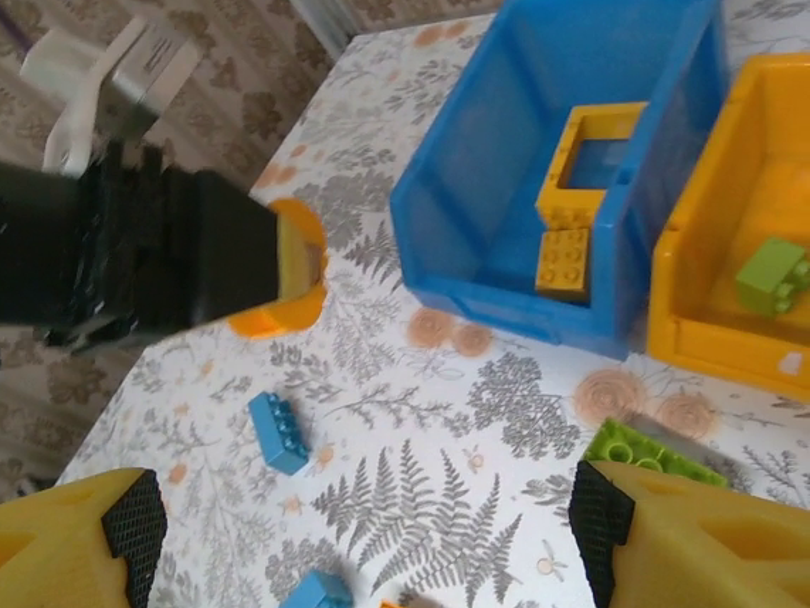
Along the image's vertical axis, the green lego at (773, 276) is displaced from the blue lego at (285, 451) in this direction: up.
In this photo, the way the blue lego at (285, 451) must go, left or right, to reach the green lego at (773, 276) is right.
The yellow bin at (745, 195) is, relative to the gripper in this image, on the right.
Considering only the image's vertical axis, the way the blue lego at (285, 451) lies from the yellow bin at (745, 195) is down.
